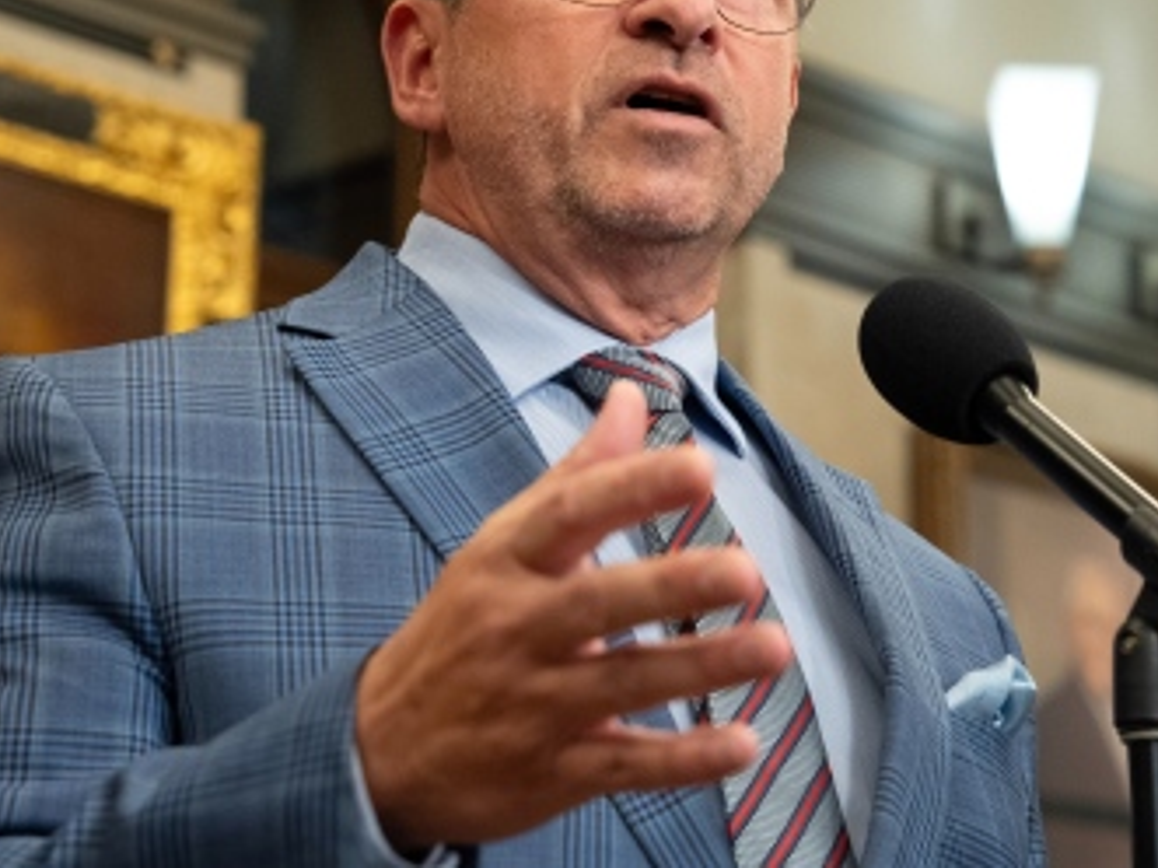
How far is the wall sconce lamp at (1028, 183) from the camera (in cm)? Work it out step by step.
Edges: (1039, 64), (989, 269)
Actual size ≈ 32.2 cm
Apparent size = √((1039 − 989)² + (269 − 64)²) = 211 px
Focal length ≈ 4620 px
Depth = focal length × actual size / apparent size = 4620 × 32.2 / 211 = 705.0 cm
